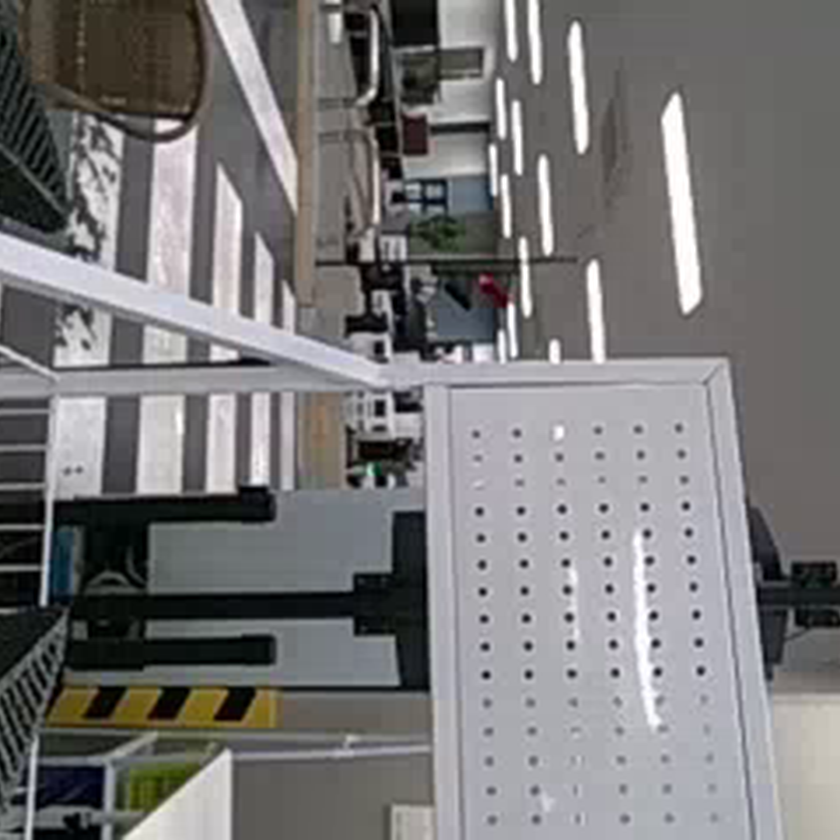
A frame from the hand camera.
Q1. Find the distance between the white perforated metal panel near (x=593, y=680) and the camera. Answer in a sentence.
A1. It's roughly 44.1 cm from the lens.

